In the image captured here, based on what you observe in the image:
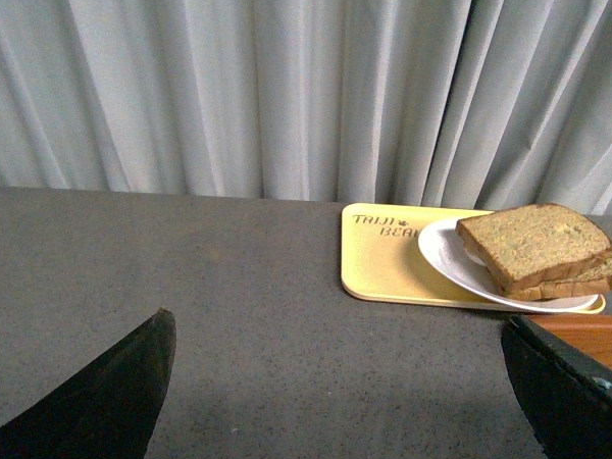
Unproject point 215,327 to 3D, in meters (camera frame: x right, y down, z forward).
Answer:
(-0.096, 0.105, 0.429)

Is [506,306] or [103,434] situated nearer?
[103,434]

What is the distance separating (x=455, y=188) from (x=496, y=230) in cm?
19.2

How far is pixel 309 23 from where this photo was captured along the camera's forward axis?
563 mm

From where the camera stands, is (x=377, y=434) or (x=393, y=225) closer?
(x=377, y=434)

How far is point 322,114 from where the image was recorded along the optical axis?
25.16 inches

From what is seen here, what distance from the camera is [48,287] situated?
0.486 meters

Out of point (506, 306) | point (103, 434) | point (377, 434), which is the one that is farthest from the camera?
point (506, 306)

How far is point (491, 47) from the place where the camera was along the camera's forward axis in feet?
1.791

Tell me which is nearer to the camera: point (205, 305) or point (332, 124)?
point (205, 305)

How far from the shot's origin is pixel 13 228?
607mm

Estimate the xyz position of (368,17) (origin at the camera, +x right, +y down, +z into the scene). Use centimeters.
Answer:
(8.2, -27.6, 53.5)

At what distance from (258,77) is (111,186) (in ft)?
1.058

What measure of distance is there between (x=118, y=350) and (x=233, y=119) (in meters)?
0.607

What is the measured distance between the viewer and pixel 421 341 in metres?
0.415

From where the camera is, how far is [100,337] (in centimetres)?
41.5

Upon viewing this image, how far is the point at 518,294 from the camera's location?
0.431 metres

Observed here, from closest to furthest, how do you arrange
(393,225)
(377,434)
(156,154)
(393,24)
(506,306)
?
(377,434) < (506,306) < (393,24) < (393,225) < (156,154)

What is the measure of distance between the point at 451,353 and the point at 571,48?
43.4 centimetres

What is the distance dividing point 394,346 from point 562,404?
34.2 cm

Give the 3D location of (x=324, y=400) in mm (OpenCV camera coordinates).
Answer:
(16, 149, 352)

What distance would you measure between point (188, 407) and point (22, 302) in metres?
0.262

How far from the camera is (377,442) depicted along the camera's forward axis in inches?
12.54
